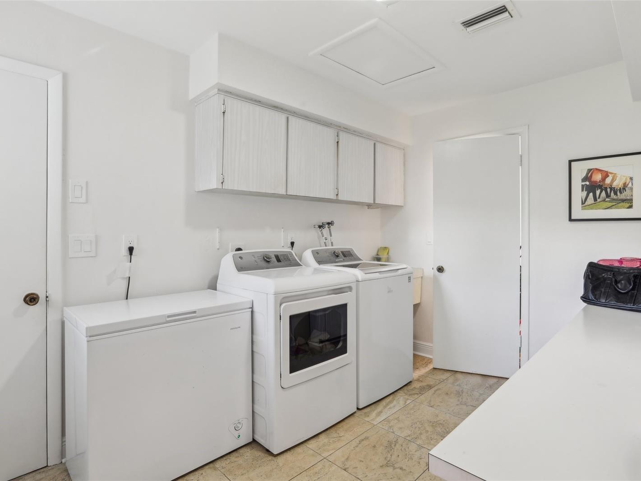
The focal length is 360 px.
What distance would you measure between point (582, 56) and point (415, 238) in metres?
2.03

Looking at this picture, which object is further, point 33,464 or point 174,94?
point 174,94

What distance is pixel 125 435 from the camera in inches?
69.3

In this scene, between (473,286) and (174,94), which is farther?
(473,286)

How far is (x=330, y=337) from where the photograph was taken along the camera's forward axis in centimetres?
242

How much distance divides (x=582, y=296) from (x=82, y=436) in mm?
3151

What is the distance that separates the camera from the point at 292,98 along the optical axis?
8.91ft

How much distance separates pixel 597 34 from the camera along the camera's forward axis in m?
2.22

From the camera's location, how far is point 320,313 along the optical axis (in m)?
2.36

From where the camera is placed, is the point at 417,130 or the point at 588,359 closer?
the point at 588,359

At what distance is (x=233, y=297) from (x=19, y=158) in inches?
53.5

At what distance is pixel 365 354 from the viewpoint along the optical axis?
2.65 metres

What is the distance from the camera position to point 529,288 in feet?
9.92

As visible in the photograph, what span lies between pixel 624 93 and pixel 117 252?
3.68 metres

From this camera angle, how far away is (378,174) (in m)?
3.56

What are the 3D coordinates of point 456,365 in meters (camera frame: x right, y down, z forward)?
(1.28, 1.18, 3.34)

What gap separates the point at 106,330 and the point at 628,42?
2.75 m

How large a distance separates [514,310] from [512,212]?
846mm

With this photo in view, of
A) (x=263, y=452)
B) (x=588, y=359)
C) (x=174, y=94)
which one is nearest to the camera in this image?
(x=588, y=359)

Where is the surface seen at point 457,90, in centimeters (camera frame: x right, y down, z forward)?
(122, -132, 315)

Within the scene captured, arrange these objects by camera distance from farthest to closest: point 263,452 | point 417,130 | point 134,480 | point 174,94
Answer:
point 417,130 > point 174,94 > point 263,452 > point 134,480

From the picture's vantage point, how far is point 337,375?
8.03 ft

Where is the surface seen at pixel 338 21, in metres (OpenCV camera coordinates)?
(0.11, -1.32, 2.18)
